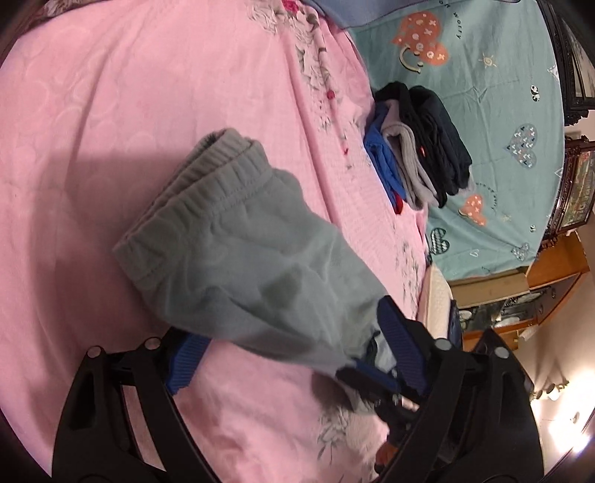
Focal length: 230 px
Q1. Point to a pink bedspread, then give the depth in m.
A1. (148, 111), 0.096 metres

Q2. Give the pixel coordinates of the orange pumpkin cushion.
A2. No orange pumpkin cushion in this image.

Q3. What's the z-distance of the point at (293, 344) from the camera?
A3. Around 0.099 metres.

